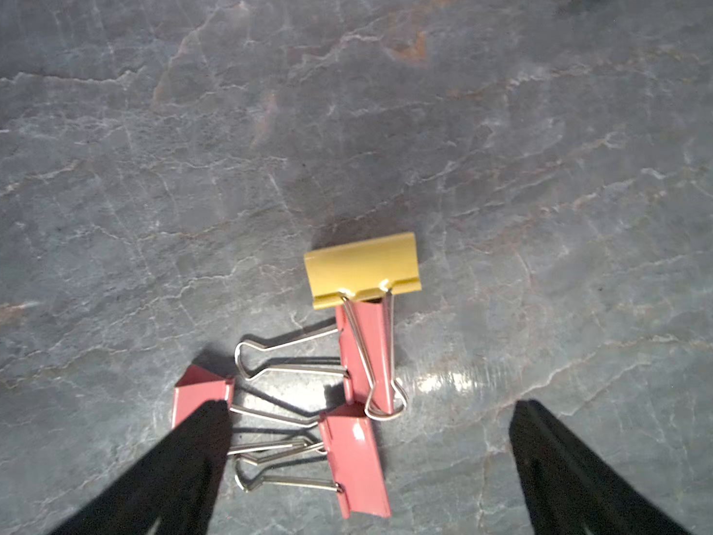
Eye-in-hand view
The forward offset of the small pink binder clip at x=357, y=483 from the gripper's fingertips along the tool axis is 3.0 centimeters.
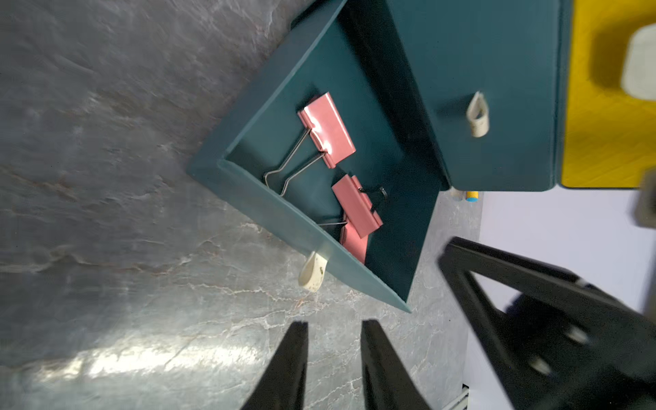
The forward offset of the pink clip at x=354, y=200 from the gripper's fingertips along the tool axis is 11.8 centimeters.
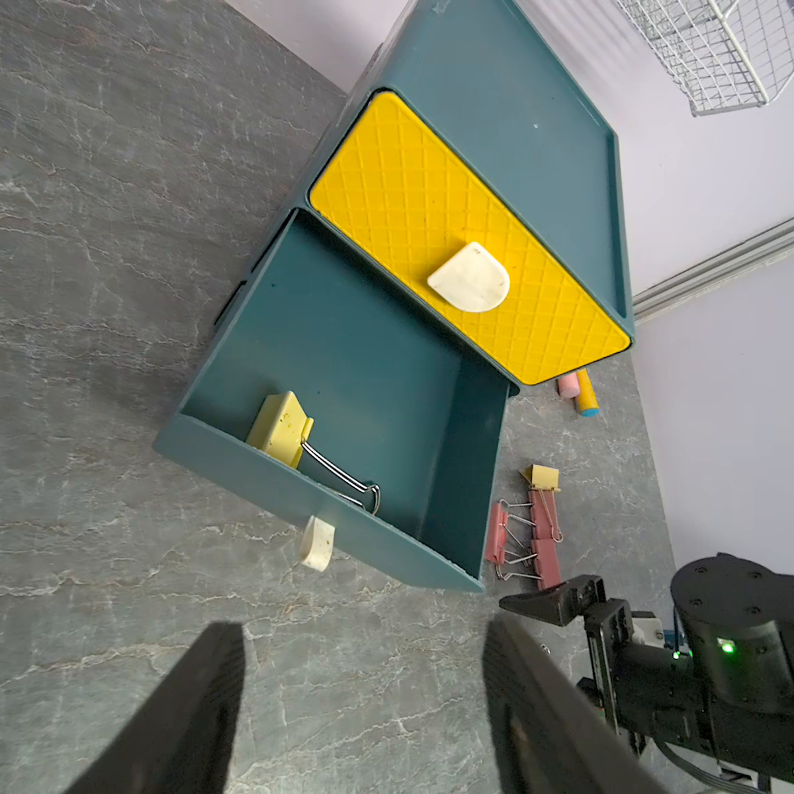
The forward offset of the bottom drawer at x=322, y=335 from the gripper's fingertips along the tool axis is 22.5 centimeters.
